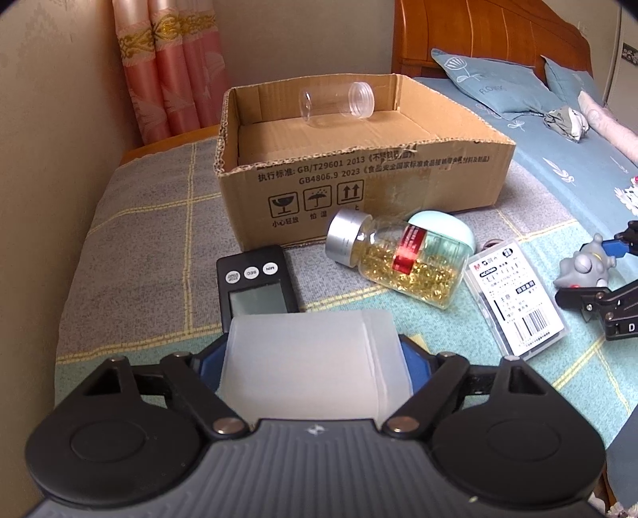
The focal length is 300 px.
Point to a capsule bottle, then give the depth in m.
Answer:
[399,259], 0.181 m

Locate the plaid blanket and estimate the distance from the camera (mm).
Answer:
[140, 239], 250 mm

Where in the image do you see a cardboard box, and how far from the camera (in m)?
(359, 183), 0.207 m

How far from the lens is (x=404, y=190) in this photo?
222 millimetres

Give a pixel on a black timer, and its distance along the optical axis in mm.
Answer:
[255, 287], 207 mm

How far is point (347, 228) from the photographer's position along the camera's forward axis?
0.647 feet

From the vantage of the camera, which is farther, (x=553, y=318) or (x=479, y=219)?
(x=479, y=219)

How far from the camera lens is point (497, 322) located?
0.175m

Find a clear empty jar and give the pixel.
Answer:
(339, 104)

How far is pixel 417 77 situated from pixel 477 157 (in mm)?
1073

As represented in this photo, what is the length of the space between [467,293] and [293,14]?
1230 millimetres

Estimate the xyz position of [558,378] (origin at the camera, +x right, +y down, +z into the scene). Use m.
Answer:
(0.179, 0.081, 0.153)

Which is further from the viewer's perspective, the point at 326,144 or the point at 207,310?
the point at 326,144

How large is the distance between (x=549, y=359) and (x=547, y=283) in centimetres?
7.8

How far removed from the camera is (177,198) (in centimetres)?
29.1

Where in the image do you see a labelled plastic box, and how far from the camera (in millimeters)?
(514,299), 176 millimeters

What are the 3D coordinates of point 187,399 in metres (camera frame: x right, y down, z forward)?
(-0.034, 0.034, 0.068)

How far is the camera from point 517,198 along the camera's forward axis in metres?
0.285

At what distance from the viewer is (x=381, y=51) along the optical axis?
41.45 inches

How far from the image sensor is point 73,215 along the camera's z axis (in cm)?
27.0

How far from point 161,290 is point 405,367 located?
0.626 feet

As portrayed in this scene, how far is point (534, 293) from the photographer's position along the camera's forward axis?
0.172 meters

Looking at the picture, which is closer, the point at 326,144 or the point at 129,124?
the point at 326,144
